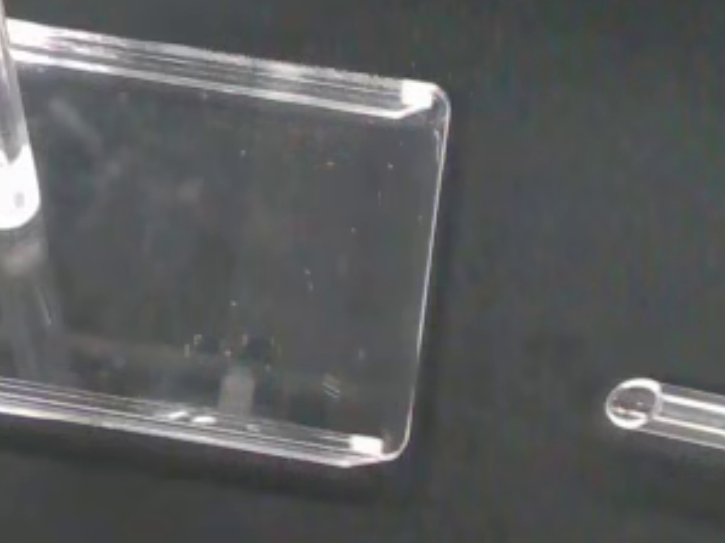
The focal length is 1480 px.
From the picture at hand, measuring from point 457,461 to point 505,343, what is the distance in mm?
31

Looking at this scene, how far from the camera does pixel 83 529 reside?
1.031 ft

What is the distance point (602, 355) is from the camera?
34.6 centimetres

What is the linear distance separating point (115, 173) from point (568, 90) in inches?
4.46

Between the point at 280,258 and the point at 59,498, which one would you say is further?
the point at 280,258

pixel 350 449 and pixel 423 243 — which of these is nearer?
pixel 350 449

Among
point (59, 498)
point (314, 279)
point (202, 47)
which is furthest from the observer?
point (202, 47)

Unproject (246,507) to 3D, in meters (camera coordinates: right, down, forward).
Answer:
(-0.025, 0.052, 0.321)

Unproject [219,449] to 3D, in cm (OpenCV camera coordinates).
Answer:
(-3.1, 4.0, 32.5)

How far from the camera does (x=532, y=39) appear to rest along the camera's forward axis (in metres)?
0.380

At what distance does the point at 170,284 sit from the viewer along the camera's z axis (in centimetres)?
33.9

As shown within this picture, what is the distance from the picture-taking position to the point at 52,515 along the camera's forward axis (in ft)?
1.032

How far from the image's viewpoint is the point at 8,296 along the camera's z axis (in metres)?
0.333

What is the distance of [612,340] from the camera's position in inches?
13.69

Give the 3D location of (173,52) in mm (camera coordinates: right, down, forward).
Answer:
(-47, -54, 367)

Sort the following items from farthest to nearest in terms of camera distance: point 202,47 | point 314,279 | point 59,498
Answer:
point 202,47 → point 314,279 → point 59,498

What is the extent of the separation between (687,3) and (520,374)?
4.39 inches

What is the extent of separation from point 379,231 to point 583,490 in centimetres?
7.6

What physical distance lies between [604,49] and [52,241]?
0.145 metres

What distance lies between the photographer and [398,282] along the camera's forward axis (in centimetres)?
34.6

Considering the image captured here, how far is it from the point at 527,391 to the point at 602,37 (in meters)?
0.098

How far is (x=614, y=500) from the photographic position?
331 mm

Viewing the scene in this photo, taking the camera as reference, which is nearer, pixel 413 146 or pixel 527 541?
pixel 527 541
